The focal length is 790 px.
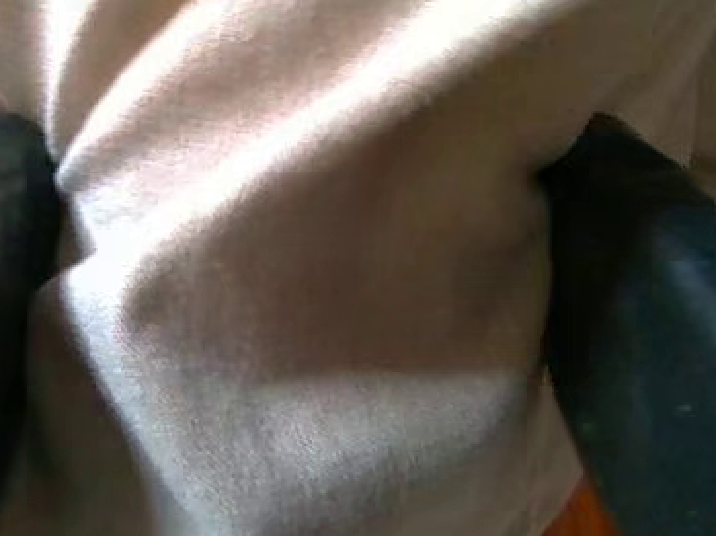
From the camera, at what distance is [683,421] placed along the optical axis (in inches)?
2.64

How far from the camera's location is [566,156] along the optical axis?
0.273 feet

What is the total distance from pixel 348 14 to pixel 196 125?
0.052ft

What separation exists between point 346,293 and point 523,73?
0.080 feet

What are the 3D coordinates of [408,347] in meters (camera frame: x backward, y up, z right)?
(-0.076, -0.007, 0.005)

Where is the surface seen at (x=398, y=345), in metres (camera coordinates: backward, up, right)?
(-0.075, -0.007, 0.004)

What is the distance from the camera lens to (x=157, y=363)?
0.066 metres

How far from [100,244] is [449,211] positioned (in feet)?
0.106

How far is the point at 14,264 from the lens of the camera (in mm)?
69

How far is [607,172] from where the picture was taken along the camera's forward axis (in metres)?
0.079

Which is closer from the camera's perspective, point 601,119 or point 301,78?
point 301,78

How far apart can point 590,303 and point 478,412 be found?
15mm

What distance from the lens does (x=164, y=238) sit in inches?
2.53

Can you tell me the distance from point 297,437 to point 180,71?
3.3cm

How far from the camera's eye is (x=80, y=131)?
0.072m

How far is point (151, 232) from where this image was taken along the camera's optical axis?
0.214 ft

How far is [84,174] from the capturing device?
7.1cm

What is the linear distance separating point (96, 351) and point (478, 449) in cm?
3.7

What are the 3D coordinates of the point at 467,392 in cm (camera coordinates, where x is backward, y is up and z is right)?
(-7.7, -1.2, 1.0)
